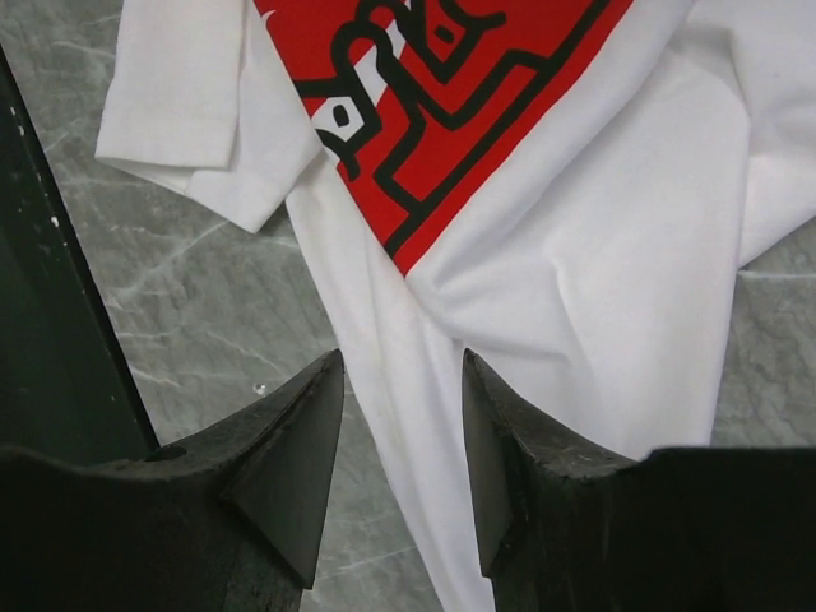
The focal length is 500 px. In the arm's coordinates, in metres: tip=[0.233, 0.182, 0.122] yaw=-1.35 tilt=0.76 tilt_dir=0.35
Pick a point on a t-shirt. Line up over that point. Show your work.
T-shirt: pixel (537, 184)
Where the gripper would land: (435, 315)
Offset right in the picture ≈ 0.047 m
Offset up in the picture ≈ 0.063 m
Picture right, in the arm's axes = (cos(yaw), sin(yaw)) = (cos(-1.35), sin(-1.35)) = (0.219, -0.976)
Picture up, in the arm's axes = (-sin(yaw), cos(yaw)) = (0.976, 0.219)
Move = offset right * picture right + offset up * picture up = 0.047 * (0.219, -0.976) + 0.063 * (0.976, 0.219) = (0.072, -0.032) m
Target = tip + move = (0.233, 0.182) + (0.072, -0.032) = (0.305, 0.150) m
Distance to move = sqrt(0.072^2 + (-0.032)^2) = 0.079 m
Lined up before moving (within 0.02 m)? 0.079 >= 0.02, so no
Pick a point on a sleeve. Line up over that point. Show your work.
Sleeve: pixel (194, 124)
Where the gripper would land: (435, 315)
Offset right in the picture ≈ -0.128 m
Offset up in the picture ≈ 0.098 m
Picture right, in the arm's axes = (cos(yaw), sin(yaw)) = (cos(-1.35), sin(-1.35)) = (0.219, -0.976)
Picture up, in the arm's axes = (-sin(yaw), cos(yaw)) = (0.976, 0.219)
Move = offset right * picture right + offset up * picture up = -0.128 * (0.219, -0.976) + 0.098 * (0.976, 0.219) = (0.068, 0.146) m
Target = tip + move = (0.233, 0.182) + (0.068, 0.146) = (0.301, 0.328) m
Distance to move = sqrt(0.068^2 + 0.146^2) = 0.161 m
Lined up before moving (within 0.02 m)? 0.161 >= 0.02, so no
